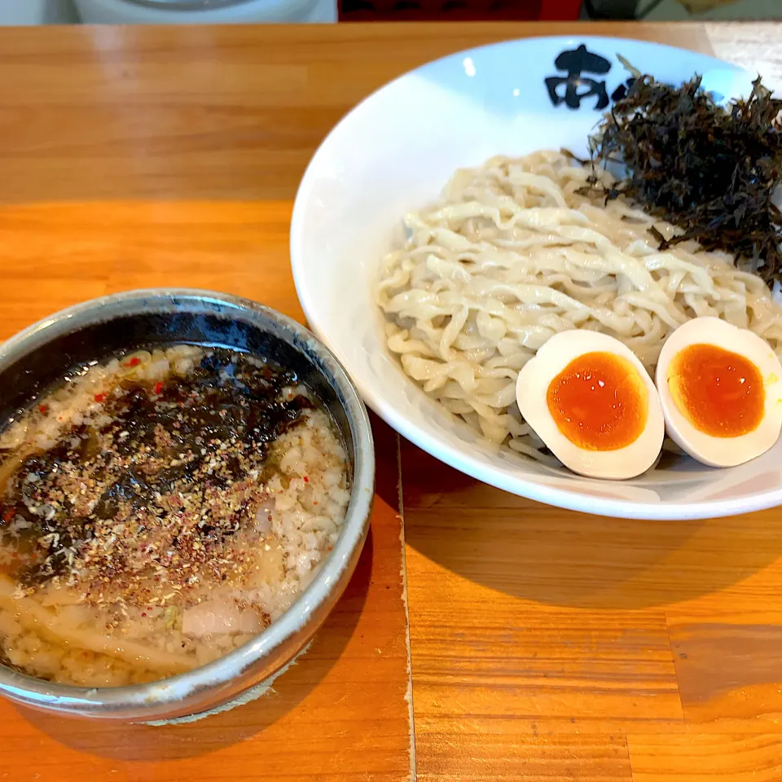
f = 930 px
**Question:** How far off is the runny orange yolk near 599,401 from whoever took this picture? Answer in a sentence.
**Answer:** The depth at the runny orange yolk near 599,401 is 30.6 centimeters.

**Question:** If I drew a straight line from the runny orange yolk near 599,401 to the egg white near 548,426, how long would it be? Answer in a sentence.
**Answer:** Taking depth into account, the runny orange yolk near 599,401 and the egg white near 548,426 are 1.9 centimeters apart.

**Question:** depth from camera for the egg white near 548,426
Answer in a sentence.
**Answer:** Looking through the camera, the egg white near 548,426 is about 30.3 centimeters away.

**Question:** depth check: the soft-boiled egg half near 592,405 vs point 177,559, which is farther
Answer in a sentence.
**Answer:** In this photo, of the soft-boiled egg half near 592,405 and point 177,559, the more distant one is the soft-boiled egg half near 592,405.

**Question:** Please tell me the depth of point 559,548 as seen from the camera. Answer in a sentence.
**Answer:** Point 559,548 sits 29.2 centimeters from the camera.

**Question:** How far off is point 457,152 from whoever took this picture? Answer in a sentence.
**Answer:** The distance from the camera to point 457,152 is 38.9 centimeters.

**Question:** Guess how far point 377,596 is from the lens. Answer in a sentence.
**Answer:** From where the picture was taken, point 377,596 is about 28.0 centimeters away.

